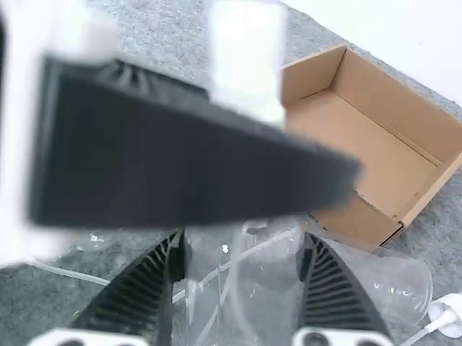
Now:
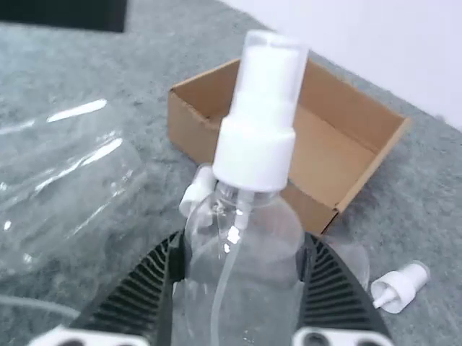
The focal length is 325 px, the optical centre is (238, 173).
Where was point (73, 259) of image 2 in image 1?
[132, 245]
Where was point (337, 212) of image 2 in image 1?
[402, 225]
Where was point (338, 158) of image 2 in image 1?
[397, 168]
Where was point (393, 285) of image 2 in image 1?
[453, 307]
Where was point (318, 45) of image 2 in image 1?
[379, 49]
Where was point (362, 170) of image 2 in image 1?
[423, 183]
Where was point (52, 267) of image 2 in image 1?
[112, 251]
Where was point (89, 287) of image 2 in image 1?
hidden
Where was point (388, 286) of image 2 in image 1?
[448, 308]
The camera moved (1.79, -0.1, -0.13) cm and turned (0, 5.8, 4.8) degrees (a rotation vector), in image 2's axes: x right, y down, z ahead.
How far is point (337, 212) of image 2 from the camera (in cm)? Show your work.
In image 1: (402, 225)
Lens distortion: small
With the camera's turn undone = (402, 225) rotated by (0, -5.8, -4.8) degrees = (366, 211)
Parallax in x = 366 - 337 = 29 px
Pixels from centre = 366 - 238 = 128 px
Depth = (focal length × move right - pixels from centre × move ahead) / parallax = (325 × 1.79 - 128 × (-0.13)) / 29 = (581.75 - (-16.64)) / 29 = 598.39 / 29 = 20.6 cm
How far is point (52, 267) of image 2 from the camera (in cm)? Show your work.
In image 1: (112, 251)
Lens distortion: small
With the camera's turn undone = (112, 251) rotated by (0, -5.8, -4.8) degrees = (80, 267)
Parallax in x = 80 - 52 = 28 px
Pixels from centre = 80 - 238 = -158 px
Depth = (focal length × move right - pixels from centre × move ahead) / parallax = (325 × 1.79 - (-158) × (-0.13)) / 28 = (581.75 - 20.54) / 28 = 561.21 / 28 = 20.0 cm
